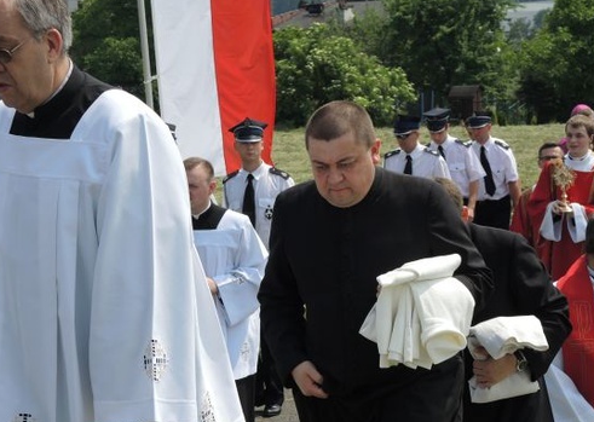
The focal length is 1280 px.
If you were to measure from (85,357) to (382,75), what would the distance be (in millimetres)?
48620

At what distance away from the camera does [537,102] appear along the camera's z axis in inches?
2805

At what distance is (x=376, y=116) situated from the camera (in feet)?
165

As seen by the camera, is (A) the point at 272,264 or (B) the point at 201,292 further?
(A) the point at 272,264

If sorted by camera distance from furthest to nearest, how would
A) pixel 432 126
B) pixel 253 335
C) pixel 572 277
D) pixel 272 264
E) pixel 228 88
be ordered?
pixel 432 126 → pixel 228 88 → pixel 253 335 → pixel 572 277 → pixel 272 264

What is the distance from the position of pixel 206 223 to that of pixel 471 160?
22.7 feet

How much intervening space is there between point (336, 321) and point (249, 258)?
3182 millimetres

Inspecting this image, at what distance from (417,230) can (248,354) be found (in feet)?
11.1

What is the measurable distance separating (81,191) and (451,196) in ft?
6.13

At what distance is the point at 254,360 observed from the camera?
25.6 ft

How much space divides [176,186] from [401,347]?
96cm

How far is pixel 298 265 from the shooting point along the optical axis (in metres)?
4.75

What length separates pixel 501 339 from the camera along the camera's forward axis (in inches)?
192

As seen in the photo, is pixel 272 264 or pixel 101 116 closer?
pixel 101 116

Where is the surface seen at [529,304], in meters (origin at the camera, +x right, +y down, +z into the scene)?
(0.95, 0.38, 5.22)

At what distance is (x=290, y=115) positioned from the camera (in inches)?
1613

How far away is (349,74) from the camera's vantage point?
154 feet

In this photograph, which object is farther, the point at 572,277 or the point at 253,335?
the point at 253,335

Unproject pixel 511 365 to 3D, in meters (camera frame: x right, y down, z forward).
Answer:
(0.84, 0.61, 4.99)

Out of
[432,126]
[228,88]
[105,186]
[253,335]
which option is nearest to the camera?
[105,186]

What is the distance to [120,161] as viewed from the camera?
146 inches

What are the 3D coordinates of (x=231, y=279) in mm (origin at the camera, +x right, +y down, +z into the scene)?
(-390, 412, 7644)

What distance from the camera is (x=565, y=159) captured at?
11.2 m
